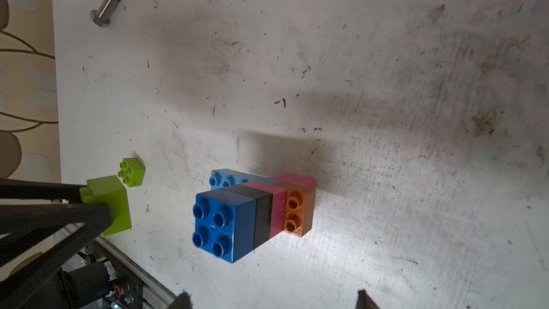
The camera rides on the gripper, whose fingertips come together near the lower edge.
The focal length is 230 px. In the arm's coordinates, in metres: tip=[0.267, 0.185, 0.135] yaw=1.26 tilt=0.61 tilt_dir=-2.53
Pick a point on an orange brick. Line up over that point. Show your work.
Orange brick: at (300, 195)
Where the gripper would land: (344, 224)
Error right in the picture ≈ -0.019 m
Error up in the picture ≈ 0.032 m
Picture right, in the arm's axes = (cos(yaw), sin(yaw)) = (cos(1.26), sin(1.26)) = (0.306, 0.952)
Picture up, in the arm's axes = (-sin(yaw), cos(yaw)) = (-0.952, 0.306)
Move = error right · picture right + error up · picture up = -0.019 · (0.306, 0.952) + 0.032 · (-0.952, 0.306) = (-0.036, -0.008) m
Goal = tip + move = (0.267, 0.185) + (-0.036, -0.008) = (0.231, 0.177) m
Length of the move = √((-0.036)² + (-0.008)²) = 0.037 m
Lined up before moving (within 0.02 m)? 0.037 ≥ 0.02, so no
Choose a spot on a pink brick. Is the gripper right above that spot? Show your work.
Pink brick: at (278, 191)
Where the gripper would land: (344, 224)
Error right in the picture ≈ -0.032 m
Error up in the picture ≈ 0.035 m
Picture right, in the arm's axes = (cos(yaw), sin(yaw)) = (cos(1.26), sin(1.26)) = (0.306, 0.952)
Picture up, in the arm's axes = (-sin(yaw), cos(yaw)) = (-0.952, 0.306)
Move = error right · picture right + error up · picture up = -0.032 · (0.306, 0.952) + 0.035 · (-0.952, 0.306) = (-0.043, -0.020) m
Goal = tip + move = (0.267, 0.185) + (-0.043, -0.020) = (0.224, 0.165) m
Length of the move = √((-0.043)² + (-0.020)²) = 0.047 m
Lined up (within 0.02 m)? 0.047 ≥ 0.02, so no
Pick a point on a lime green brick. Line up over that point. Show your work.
Lime green brick: at (131, 174)
Where the gripper would land: (344, 224)
Error right in the picture ≈ -0.310 m
Error up in the picture ≈ 0.029 m
Picture right, in the arm's axes = (cos(yaw), sin(yaw)) = (cos(1.26), sin(1.26)) = (0.306, 0.952)
Picture up, in the arm's axes = (-sin(yaw), cos(yaw)) = (-0.952, 0.306)
Move = error right · picture right + error up · picture up = -0.310 · (0.306, 0.952) + 0.029 · (-0.952, 0.306) = (-0.122, -0.286) m
Goal = tip + move = (0.267, 0.185) + (-0.122, -0.286) = (0.145, -0.101) m
Length of the move = √((-0.122)² + (-0.286)²) = 0.311 m
Lined up before moving (within 0.02 m)? 0.311 ≥ 0.02, so no
